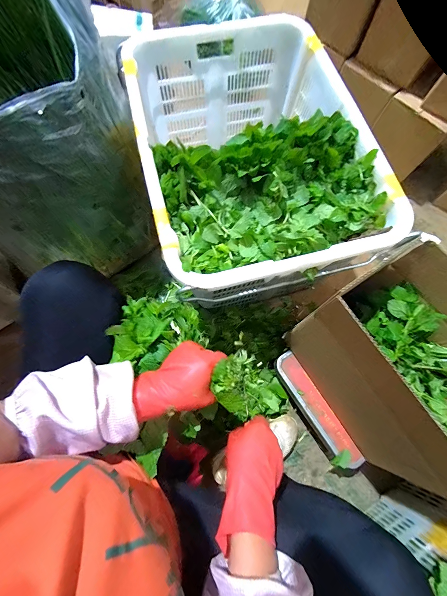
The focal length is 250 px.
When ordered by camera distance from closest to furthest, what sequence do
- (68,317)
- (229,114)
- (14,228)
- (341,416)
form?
(68,317)
(14,228)
(341,416)
(229,114)

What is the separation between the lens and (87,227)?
56.4 cm

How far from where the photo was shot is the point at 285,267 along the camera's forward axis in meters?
0.44

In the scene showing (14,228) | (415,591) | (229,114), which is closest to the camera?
(415,591)

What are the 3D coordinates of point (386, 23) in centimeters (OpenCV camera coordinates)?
(43.1, -72.7, 67.2)

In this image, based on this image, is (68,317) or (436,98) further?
(436,98)

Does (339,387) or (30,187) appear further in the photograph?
(339,387)

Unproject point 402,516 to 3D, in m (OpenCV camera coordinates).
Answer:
(0.363, 0.442, 0.513)

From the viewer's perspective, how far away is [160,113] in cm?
75.1

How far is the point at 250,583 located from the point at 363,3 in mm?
1203

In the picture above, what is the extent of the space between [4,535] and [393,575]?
375 millimetres

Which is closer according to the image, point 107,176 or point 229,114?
point 107,176

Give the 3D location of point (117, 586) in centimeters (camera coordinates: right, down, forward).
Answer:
(-6.6, 17.9, 15.8)

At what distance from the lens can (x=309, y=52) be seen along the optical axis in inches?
24.06

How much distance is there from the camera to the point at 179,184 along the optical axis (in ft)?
1.60

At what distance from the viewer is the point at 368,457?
52.0 cm

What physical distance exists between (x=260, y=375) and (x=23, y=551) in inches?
21.89

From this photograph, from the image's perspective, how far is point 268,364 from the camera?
66.4 centimetres

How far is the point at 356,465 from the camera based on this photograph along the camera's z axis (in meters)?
0.56

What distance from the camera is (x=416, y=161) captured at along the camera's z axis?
0.78 metres

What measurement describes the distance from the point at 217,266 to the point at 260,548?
0.39 meters

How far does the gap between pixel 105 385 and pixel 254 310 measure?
505 mm

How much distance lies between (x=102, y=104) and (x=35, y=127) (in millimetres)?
133
